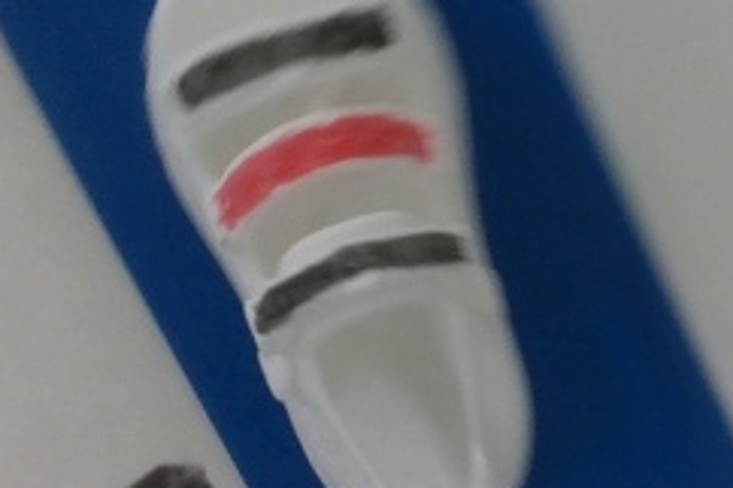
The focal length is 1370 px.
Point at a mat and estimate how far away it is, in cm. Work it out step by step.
Pixel: (573, 340)
Endpoints: (166, 334), (591, 135)
Size in the image = sqrt((591 - 166)**2 + (334 - 135)**2) = 469 px
Real size ~ 9.2 cm
Distance from the camera = focal length * real size / size in the image = 1370 * 9.2 / 469 = 26.9 cm
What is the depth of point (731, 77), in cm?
27.8
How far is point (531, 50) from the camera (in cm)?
27.1
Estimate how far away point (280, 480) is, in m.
0.271
